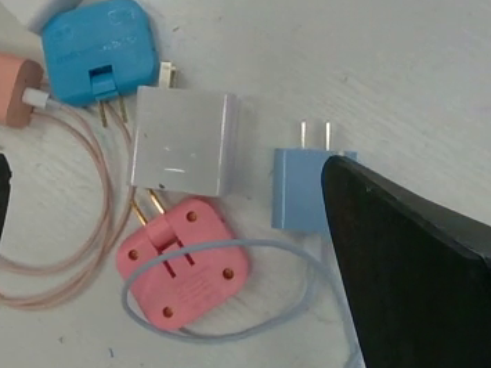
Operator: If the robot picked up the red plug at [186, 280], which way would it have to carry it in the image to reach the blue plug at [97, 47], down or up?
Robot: up
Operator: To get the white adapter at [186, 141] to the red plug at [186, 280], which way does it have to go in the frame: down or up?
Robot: down
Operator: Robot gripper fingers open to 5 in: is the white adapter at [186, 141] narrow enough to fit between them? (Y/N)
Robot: Y
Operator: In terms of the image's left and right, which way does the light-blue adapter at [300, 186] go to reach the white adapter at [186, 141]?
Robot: left
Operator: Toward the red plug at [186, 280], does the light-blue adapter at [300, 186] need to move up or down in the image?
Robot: down
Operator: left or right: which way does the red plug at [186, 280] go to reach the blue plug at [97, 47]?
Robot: left
